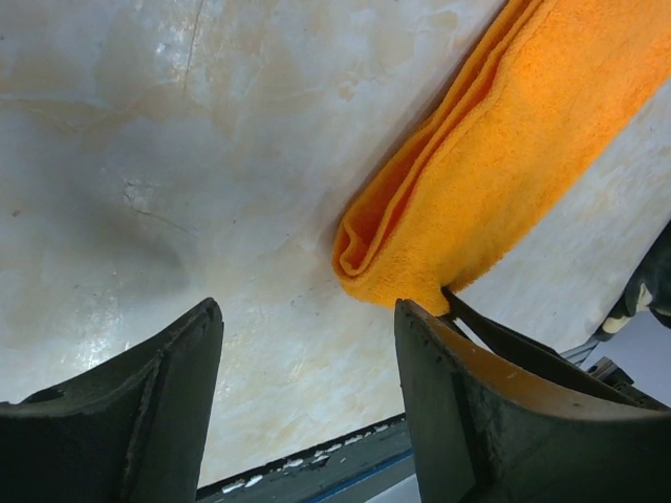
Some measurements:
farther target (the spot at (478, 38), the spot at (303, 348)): The spot at (303, 348)
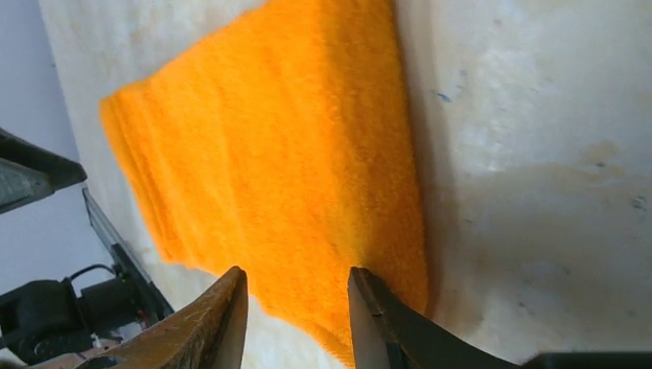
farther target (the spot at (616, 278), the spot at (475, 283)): The spot at (475, 283)
